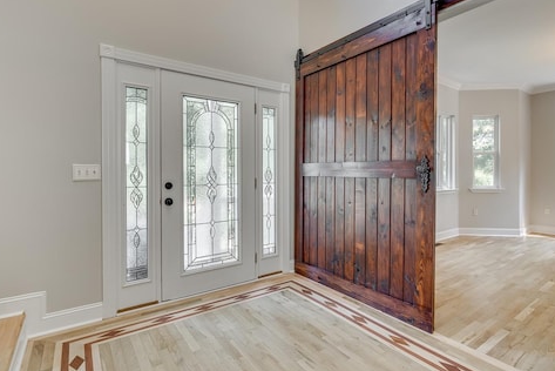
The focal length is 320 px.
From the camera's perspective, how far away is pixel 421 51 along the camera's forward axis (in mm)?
2201

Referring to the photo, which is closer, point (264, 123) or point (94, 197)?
point (94, 197)

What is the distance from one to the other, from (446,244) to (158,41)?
471 cm

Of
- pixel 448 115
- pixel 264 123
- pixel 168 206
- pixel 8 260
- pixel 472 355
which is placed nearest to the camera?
pixel 472 355

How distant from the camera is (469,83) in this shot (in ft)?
17.7

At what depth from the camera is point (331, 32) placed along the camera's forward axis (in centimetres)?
314

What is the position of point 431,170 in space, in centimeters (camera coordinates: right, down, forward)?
(109, -11, 219)

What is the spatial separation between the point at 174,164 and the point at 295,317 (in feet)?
5.32

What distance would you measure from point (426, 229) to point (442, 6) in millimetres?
1572

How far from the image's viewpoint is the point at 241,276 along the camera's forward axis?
10.9 ft

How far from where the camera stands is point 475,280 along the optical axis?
3294 mm

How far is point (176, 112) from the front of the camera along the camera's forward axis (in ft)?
9.51

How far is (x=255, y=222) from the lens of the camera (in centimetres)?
340

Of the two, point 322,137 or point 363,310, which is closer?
point 363,310

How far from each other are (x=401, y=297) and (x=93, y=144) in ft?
8.58

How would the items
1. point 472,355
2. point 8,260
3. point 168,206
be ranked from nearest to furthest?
point 472,355 → point 8,260 → point 168,206

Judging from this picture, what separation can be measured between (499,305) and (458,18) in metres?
2.78

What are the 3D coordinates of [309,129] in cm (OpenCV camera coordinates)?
(35, -60, 344)

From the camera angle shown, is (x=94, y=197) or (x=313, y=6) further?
(x=313, y=6)

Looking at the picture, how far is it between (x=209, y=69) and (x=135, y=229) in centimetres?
154

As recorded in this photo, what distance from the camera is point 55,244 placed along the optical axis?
2.50 meters

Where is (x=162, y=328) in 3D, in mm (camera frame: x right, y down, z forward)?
(-822, 1034, 2506)

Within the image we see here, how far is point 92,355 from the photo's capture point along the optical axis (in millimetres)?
2182
